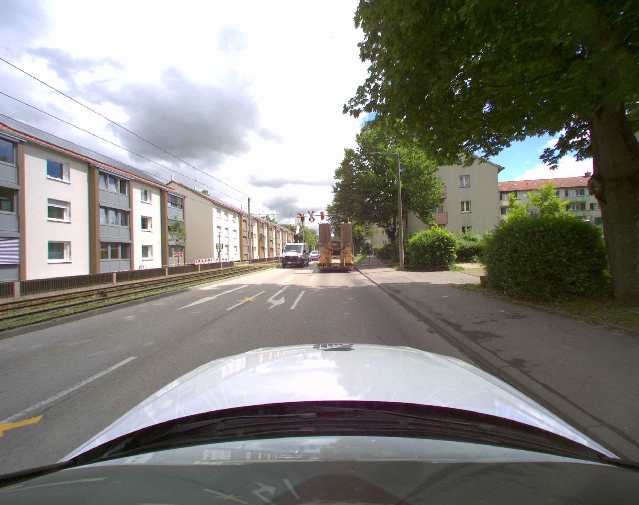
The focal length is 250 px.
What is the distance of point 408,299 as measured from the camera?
278 inches

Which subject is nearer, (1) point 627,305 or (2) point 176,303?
(1) point 627,305

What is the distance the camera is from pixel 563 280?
16.9 ft

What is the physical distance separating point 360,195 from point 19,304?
64.4 feet

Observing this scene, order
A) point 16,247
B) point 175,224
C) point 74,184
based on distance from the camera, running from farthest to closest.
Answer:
point 175,224 > point 74,184 > point 16,247

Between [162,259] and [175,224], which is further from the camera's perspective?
[162,259]

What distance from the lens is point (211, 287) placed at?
36.1ft

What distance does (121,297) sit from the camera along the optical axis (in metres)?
10.1

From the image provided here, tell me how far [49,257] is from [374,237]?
5517 centimetres

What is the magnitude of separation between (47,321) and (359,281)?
1049 centimetres

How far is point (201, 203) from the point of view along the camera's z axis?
35678mm

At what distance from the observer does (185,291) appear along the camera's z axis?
9.95m

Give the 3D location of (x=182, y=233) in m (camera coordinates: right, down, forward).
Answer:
(-12.54, -1.75, 23.59)

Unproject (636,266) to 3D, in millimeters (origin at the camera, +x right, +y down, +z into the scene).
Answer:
(5865, 259, 4381)

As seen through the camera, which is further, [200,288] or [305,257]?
[305,257]

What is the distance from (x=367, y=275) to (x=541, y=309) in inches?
384

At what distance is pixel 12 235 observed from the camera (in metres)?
14.1

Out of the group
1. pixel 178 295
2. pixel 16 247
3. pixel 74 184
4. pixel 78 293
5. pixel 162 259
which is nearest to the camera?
pixel 178 295

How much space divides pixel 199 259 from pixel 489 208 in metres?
36.1

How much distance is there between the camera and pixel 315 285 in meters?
11.2

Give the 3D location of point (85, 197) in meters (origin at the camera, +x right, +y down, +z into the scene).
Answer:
(-16.56, -3.83, 18.39)

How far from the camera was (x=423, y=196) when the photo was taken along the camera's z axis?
19.7 metres

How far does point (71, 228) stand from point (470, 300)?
928 inches
